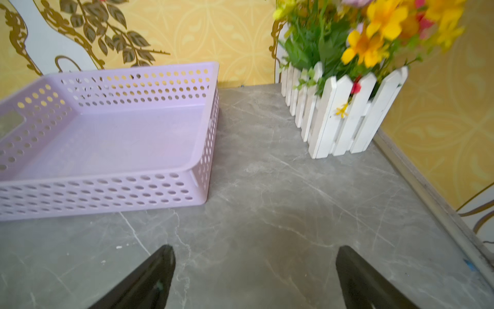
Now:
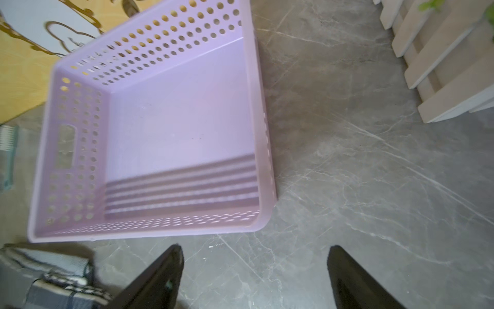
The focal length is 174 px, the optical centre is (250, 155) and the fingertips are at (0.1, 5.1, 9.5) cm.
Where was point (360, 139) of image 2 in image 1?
[275, 164]
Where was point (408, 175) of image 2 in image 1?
[304, 186]
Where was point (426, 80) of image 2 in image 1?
[309, 135]
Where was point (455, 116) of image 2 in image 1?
[326, 156]
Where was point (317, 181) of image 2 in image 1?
[243, 187]
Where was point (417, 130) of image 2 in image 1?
[308, 162]
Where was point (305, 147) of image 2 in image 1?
[238, 166]
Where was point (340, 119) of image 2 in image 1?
[264, 152]
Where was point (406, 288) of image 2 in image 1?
[305, 271]
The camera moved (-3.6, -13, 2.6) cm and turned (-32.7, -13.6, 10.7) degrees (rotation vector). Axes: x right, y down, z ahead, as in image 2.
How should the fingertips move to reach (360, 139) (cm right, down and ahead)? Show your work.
Match in image 1: (275, 164)
Lens distortion: small
Corrected for the turn = (275, 164) rotated by (32.7, 13.6, -10.7) degrees = (319, 41)
Shift in y = 41 - 139 = -98 px
Pixels from centre = 41 - 155 = -114 px
Depth = (focal length · move down - pixels from centre · move ahead) / shift = (174 · (-13) - (-114) · 2.6) / (-98) = (-2262 - (-296.4)) / (-98) = -1965.6 / (-98) = 20.1 cm
Right of the camera ≈ 12.6 cm
Down from the camera ≈ -1.6 cm
From the fingertips = (right, down, depth) - fingertips = (12.6, -1.6, 20.1) - (0.1, 5.1, 9.5) = (12.5, -6.7, 10.6) cm
Would closing now pinch that exact spot? no
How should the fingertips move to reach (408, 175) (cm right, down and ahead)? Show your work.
Match in image 1: (304, 186)
Lens distortion: small
Corrected for the turn = (304, 186) rotated by (32.7, 13.6, -10.7) degrees = (358, 62)
Shift in y = 62 - 175 = -113 px
Pixels from centre = 62 - 155 = -93 px
Depth = (focal length · move down - pixels from centre · move ahead) / shift = (174 · (-13) - (-93) · 2.6) / (-113) = (-2262 - (-241.8)) / (-113) = -2020.2 / (-113) = 17.9 cm
Right of the camera ≈ 16.3 cm
Down from the camera ≈ 1.9 cm
From the fingertips = (right, down, depth) - fingertips = (16.3, 1.9, 17.9) - (0.1, 5.1, 9.5) = (16.2, -3.2, 8.4) cm
Would closing now pinch that exact spot? no
